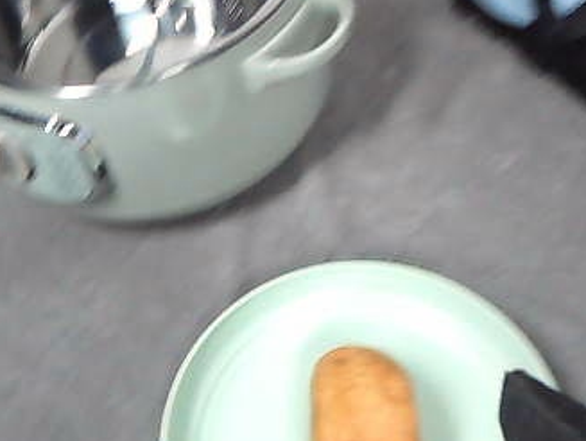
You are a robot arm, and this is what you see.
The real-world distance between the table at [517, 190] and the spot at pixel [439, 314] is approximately 0.108 meters.
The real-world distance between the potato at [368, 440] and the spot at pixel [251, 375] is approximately 0.089 meters.
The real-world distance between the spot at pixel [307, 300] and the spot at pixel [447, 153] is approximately 0.146 meters.
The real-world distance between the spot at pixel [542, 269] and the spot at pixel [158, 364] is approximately 0.229 meters.
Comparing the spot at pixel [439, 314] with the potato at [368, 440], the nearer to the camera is the potato at [368, 440].
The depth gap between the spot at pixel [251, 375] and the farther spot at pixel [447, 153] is 0.087 meters.
